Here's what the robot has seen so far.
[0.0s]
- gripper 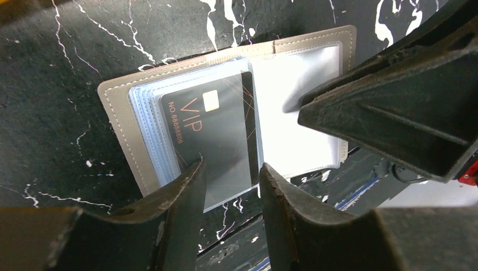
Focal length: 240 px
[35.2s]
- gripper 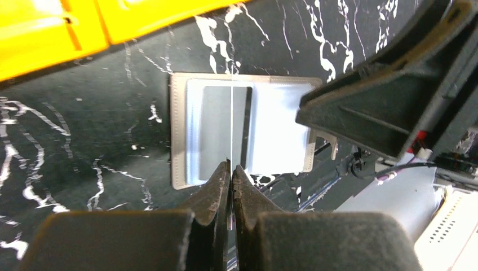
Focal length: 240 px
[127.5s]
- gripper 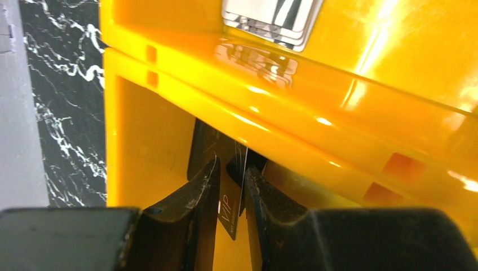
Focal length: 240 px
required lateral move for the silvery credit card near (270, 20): right
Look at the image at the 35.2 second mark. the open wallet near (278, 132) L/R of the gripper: right
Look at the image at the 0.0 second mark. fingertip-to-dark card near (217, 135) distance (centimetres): 2.1
